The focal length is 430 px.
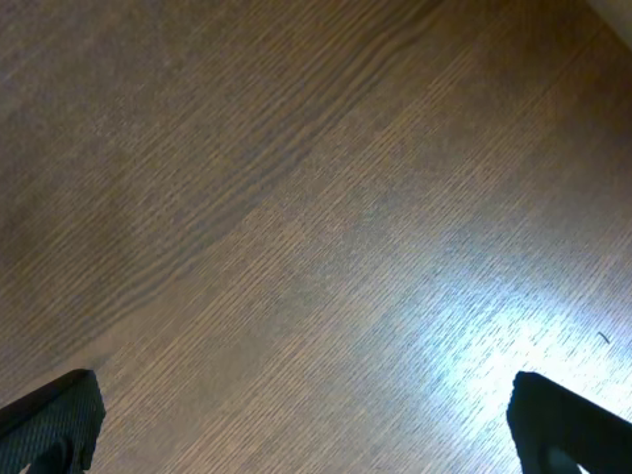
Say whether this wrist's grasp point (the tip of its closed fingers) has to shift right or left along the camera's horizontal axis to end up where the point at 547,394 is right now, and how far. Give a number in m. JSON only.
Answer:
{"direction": "right", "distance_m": 0.048}

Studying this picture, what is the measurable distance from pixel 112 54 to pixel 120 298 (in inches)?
5.50

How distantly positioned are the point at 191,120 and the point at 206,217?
57 millimetres

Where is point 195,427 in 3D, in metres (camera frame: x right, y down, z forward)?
(-0.068, 0.108, 0.239)

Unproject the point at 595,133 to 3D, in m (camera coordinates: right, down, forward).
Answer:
(0.184, -0.068, 0.286)

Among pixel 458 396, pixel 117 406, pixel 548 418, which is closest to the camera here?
pixel 548 418

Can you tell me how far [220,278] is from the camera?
24.4cm

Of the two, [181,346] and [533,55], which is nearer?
[181,346]

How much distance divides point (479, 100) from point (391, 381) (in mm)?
183

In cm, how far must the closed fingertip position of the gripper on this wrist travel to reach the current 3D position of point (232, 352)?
15.8

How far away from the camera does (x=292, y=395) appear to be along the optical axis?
24.8 cm

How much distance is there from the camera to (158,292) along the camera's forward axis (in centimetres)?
23.9

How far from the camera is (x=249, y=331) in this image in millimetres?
245

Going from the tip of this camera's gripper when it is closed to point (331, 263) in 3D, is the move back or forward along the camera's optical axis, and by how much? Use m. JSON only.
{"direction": "forward", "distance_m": 0.159}

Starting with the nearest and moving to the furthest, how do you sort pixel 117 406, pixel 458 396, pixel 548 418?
pixel 548 418 → pixel 117 406 → pixel 458 396

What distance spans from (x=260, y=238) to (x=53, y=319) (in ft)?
0.401

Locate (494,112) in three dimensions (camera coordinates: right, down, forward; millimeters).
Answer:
(113, -79, 275)

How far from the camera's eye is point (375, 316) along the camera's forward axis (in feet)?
0.843

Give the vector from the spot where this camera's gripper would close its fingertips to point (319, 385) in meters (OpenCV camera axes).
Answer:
(0.005, 0.052, 0.155)

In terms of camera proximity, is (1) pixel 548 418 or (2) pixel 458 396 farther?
(2) pixel 458 396

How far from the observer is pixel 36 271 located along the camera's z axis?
0.229m

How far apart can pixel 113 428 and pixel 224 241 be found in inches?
4.74

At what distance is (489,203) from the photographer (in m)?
0.271

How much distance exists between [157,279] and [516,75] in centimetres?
25.8

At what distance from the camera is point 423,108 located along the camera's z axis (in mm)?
268

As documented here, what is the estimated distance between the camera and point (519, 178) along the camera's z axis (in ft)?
0.905

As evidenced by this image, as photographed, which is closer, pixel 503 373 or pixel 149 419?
pixel 149 419
